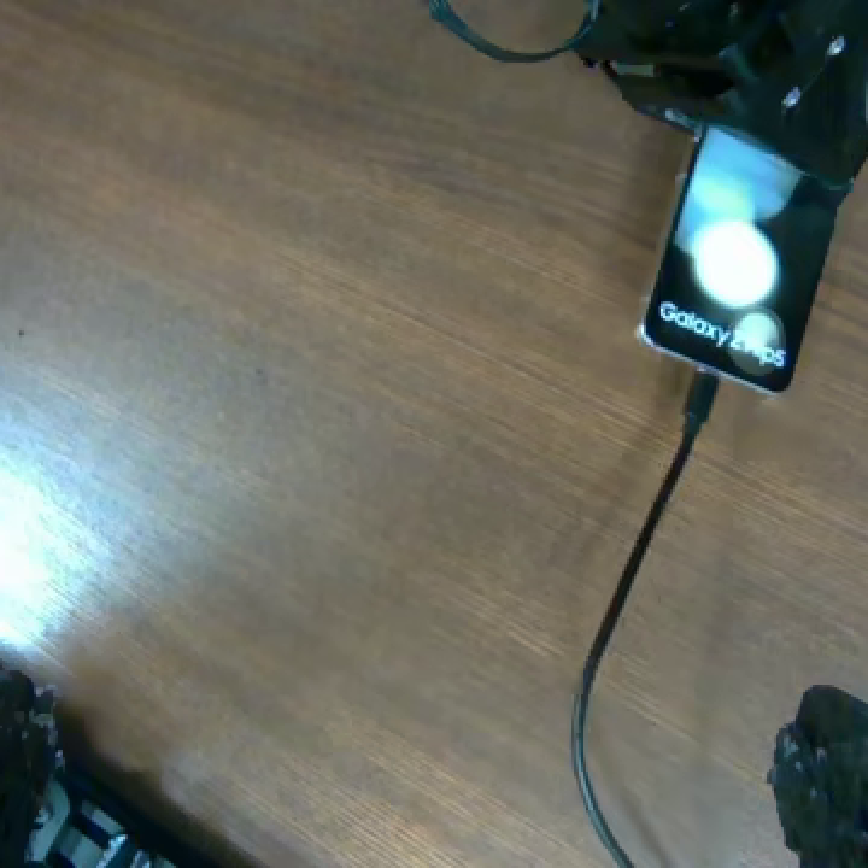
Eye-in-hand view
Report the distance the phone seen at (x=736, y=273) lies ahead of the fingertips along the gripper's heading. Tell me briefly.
Roughly 248 millimetres.
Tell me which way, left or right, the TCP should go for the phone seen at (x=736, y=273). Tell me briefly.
Right, that's it.
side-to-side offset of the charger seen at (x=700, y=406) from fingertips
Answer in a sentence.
It comes to 114 millimetres to the right.
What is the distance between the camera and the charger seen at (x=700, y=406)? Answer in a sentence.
That's 327 millimetres.
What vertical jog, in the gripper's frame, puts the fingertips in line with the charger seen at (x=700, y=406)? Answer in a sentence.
You'd move 55 millimetres down.
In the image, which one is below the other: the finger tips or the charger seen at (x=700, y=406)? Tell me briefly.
The finger tips appear below the charger seen at (x=700, y=406) in the image.
